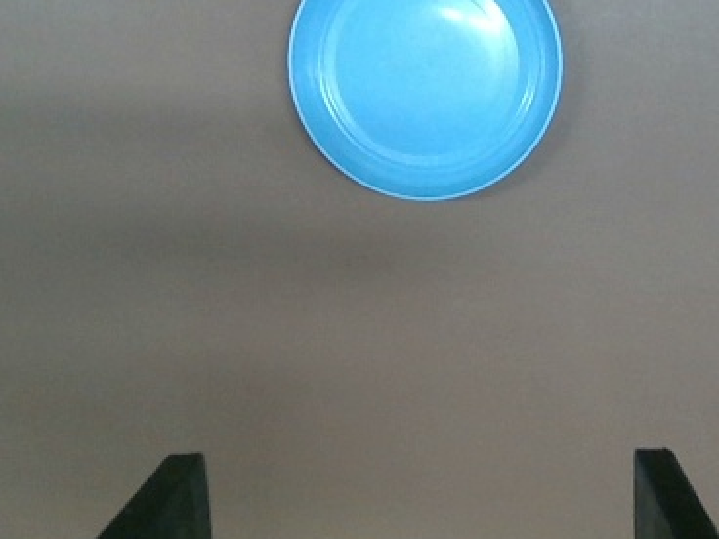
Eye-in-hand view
Q1. Is the fingertip distance to the blue plate @ (x=426, y=63) shorter than 32 inches?
Options: Yes | No
A1. Yes

